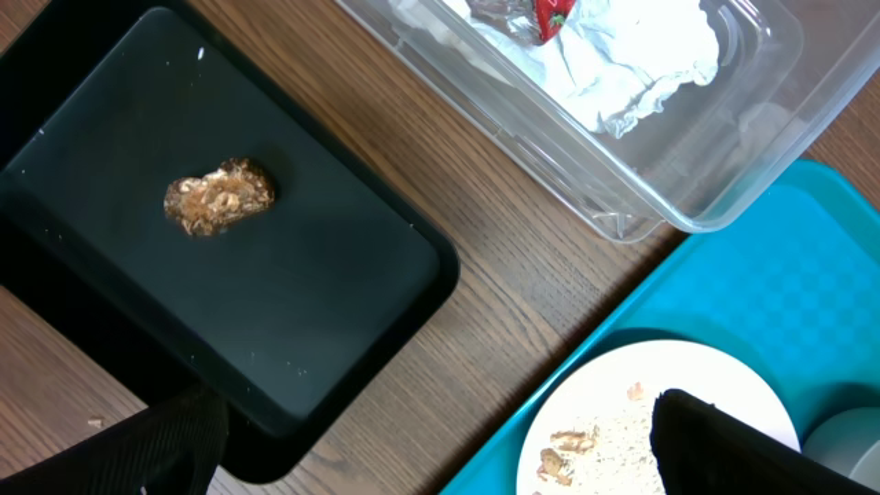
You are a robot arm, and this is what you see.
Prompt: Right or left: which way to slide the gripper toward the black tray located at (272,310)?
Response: Left.

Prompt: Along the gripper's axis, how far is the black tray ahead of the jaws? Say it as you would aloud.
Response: Seven inches.

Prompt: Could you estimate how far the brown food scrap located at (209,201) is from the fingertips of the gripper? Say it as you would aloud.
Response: Nine inches.

